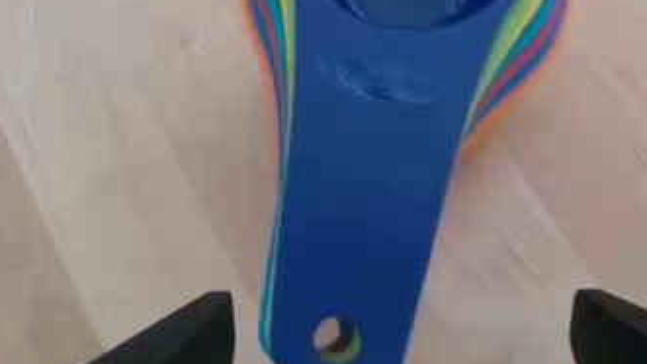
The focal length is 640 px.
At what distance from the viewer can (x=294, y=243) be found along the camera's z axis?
5.01 inches

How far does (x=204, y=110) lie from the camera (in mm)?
215

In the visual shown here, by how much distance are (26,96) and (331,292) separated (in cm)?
14.7

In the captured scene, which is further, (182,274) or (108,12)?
(108,12)

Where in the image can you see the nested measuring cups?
(384, 67)

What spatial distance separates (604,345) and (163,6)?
0.188 metres

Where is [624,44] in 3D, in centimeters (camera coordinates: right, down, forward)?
(10.4, -4.7, 21.8)

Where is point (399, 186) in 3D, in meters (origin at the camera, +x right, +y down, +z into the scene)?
(0.015, 0.001, 0.126)

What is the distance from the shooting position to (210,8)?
0.745 feet

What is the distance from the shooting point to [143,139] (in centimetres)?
21.3

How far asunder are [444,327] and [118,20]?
153 mm

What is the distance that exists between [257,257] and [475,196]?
73 mm

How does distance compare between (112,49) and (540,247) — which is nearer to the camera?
(540,247)

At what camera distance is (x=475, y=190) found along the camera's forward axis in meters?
0.204

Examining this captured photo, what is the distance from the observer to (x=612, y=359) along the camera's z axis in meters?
0.090

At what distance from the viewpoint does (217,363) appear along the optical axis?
0.309 feet

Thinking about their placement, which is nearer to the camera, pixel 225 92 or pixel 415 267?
pixel 415 267

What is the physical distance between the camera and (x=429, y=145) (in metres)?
0.126
